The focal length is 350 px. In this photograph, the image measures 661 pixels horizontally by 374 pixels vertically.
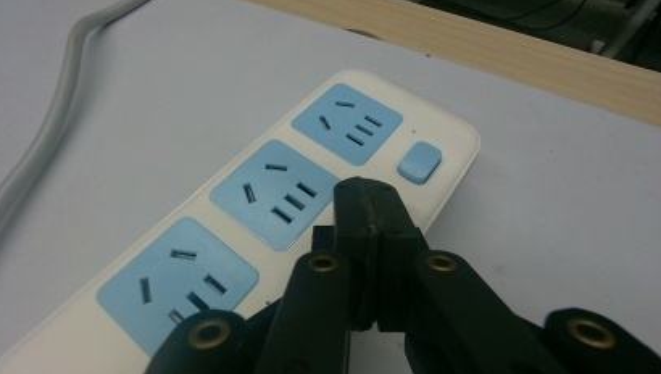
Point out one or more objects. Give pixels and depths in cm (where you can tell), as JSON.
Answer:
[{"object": "power strip", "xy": [442, 131], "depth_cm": 13.9}, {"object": "grey cable", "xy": [55, 124]}, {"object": "small blue switch", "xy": [418, 163], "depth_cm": 12.8}]

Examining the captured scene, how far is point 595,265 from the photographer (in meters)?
0.143

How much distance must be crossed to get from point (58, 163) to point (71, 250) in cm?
4.8

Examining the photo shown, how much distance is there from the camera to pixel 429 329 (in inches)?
2.53

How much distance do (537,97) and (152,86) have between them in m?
0.214

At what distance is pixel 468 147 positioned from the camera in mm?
136

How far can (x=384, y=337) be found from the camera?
118 mm

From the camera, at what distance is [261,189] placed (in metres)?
0.120

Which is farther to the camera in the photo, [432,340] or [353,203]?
[353,203]

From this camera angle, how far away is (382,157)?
0.131 metres

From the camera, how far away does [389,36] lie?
9.17 inches

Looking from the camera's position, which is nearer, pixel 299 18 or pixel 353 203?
pixel 353 203

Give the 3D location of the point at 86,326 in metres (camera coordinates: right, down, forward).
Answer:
(-0.066, 0.038, 0.094)

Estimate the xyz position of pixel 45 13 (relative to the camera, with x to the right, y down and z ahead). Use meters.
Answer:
(-0.181, -0.110, 0.222)

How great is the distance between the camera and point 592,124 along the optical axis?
18.8 centimetres

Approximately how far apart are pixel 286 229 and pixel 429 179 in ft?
0.179

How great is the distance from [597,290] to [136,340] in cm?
16.3

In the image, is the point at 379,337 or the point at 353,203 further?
the point at 379,337
